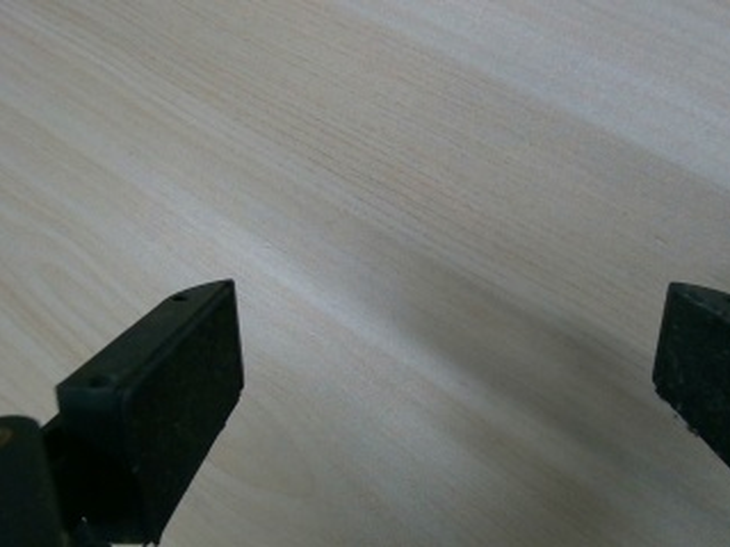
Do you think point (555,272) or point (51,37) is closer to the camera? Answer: Point (555,272) is nearer.
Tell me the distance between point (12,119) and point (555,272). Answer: It comes to 201 mm.
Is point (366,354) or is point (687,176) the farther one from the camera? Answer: I think point (366,354).
